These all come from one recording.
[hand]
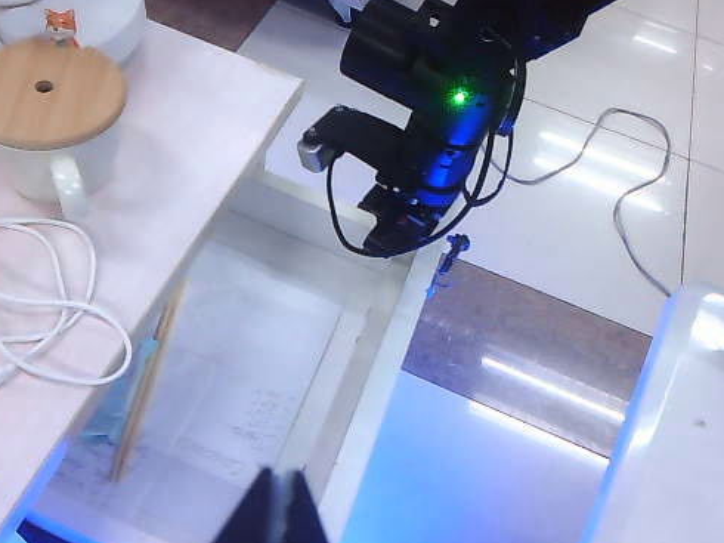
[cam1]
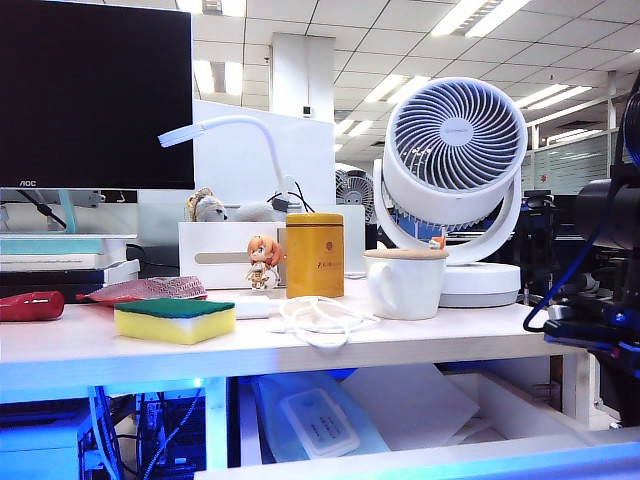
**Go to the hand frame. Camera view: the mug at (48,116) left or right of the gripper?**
To reach the mug at (48,116), the hand has to go left.

